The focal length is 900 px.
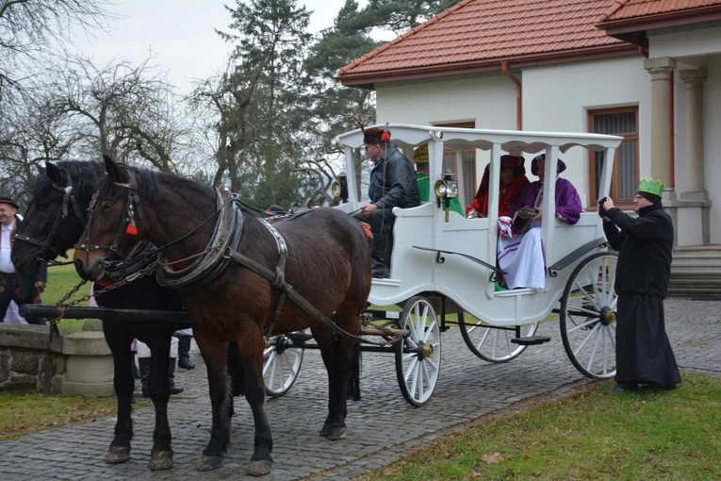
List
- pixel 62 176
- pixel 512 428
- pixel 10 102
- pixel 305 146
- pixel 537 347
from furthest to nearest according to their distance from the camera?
pixel 305 146 > pixel 10 102 > pixel 537 347 > pixel 512 428 > pixel 62 176

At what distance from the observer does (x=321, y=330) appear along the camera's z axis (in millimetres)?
6855

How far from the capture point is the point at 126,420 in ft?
19.7

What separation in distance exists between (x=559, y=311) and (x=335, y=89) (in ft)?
97.1

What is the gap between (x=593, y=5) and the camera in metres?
19.0

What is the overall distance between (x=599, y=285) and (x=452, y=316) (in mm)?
4270

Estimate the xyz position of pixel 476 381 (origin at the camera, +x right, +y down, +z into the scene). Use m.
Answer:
(1.12, 1.36, 8.73)

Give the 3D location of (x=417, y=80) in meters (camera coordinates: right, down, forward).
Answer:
(1.27, -3.54, 20.02)

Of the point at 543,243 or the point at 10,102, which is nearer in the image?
the point at 543,243

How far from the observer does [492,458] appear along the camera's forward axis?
18.9 ft

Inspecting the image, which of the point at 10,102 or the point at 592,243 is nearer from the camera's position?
the point at 592,243

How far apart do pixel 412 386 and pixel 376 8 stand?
1256 inches

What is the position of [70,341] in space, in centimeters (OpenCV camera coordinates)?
(-260, 91, 810)

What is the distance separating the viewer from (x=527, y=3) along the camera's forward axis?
20.1 metres

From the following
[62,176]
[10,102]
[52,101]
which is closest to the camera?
[62,176]

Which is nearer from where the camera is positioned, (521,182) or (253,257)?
(253,257)

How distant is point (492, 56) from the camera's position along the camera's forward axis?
1869cm

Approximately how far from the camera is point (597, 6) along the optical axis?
746 inches

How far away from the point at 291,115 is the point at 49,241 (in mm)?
30198

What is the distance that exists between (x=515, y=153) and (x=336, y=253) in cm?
344

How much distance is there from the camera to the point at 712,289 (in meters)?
14.7

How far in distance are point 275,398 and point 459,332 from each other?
523cm

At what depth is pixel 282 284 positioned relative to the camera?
5.83 m
